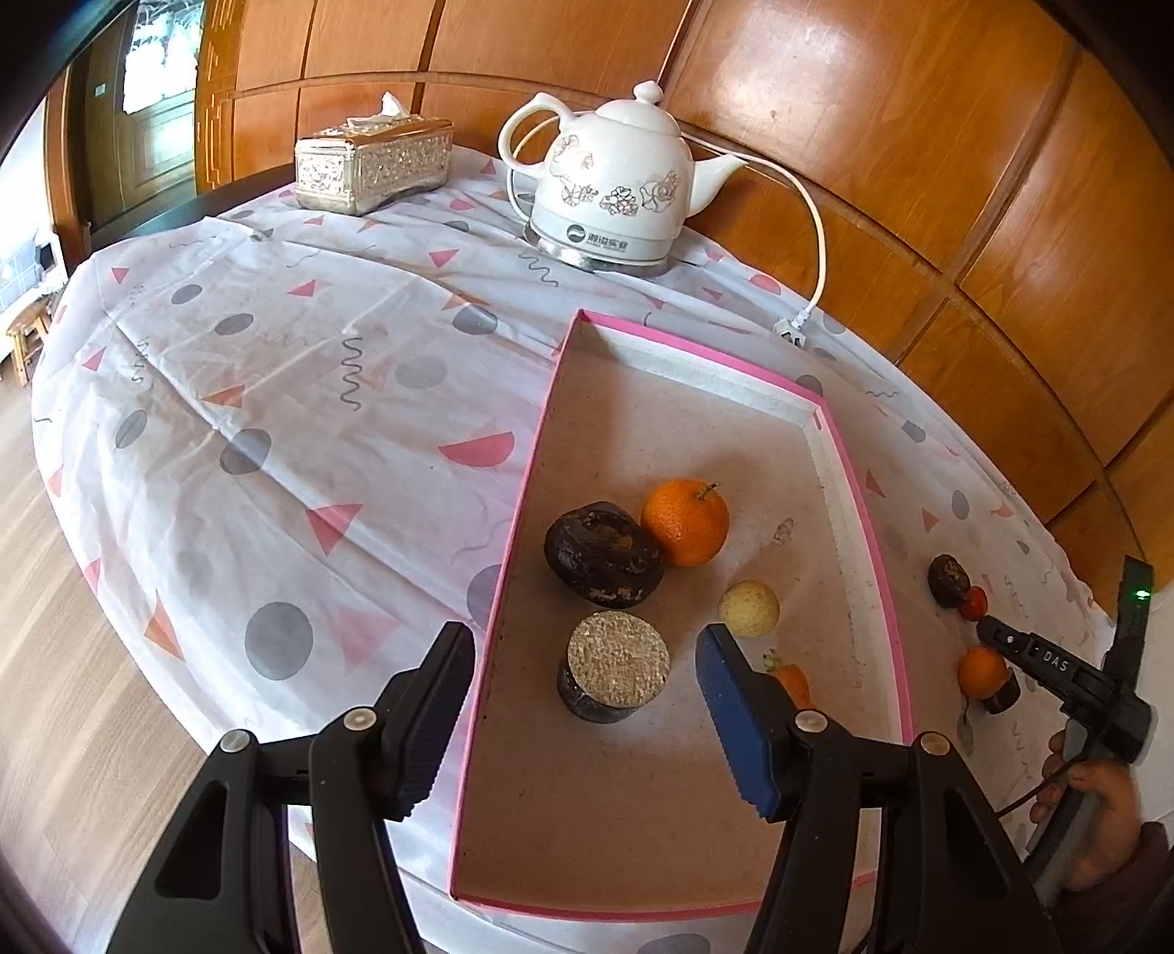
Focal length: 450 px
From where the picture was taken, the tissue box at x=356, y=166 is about 0.317 m away.
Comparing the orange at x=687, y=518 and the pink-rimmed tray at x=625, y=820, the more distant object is the orange.
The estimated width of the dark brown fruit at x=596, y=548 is 0.043 m.
